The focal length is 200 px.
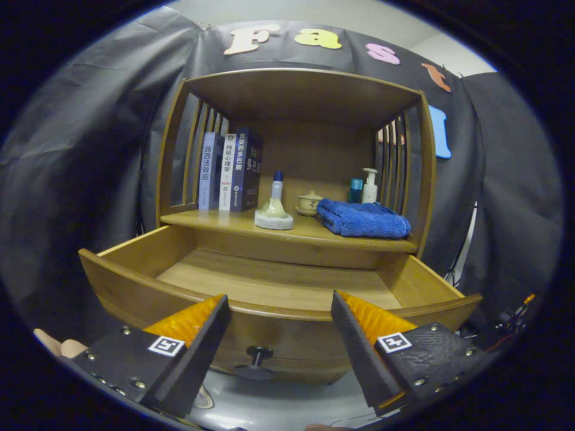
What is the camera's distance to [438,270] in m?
0.74

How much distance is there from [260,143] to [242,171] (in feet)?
0.58

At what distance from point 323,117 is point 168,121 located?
470 millimetres

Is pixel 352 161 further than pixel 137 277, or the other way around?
pixel 352 161

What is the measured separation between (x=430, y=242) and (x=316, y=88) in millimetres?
840

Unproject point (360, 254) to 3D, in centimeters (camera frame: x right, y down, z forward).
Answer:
(18.0, 10.8, 45.3)

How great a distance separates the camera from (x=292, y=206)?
0.68 metres

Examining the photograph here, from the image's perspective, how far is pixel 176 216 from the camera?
1.237 ft

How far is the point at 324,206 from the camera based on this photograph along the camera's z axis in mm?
466

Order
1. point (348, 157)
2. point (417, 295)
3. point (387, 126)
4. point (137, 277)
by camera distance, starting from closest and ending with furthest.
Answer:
point (137, 277)
point (417, 295)
point (387, 126)
point (348, 157)

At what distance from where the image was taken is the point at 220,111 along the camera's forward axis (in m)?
0.54

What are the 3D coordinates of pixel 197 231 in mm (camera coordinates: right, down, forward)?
(-233, 46, 473)

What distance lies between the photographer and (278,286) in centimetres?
36.3

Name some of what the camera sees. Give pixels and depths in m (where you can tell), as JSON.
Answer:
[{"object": "folded blue towel", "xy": [363, 219], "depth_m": 0.349}, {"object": "small cream lidded cup", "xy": [309, 202], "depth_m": 0.553}, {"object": "blue cap", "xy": [279, 176], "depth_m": 0.574}, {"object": "drawer", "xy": [277, 287], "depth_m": 0.359}, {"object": "small dark knob", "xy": [257, 354]}, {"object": "smaller teal bottle", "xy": [354, 191], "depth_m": 0.575}]

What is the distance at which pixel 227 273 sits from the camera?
1.267ft

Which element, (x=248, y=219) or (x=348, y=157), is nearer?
(x=248, y=219)

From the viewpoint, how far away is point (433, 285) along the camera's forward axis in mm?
226

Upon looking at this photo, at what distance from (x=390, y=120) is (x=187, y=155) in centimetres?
58.7
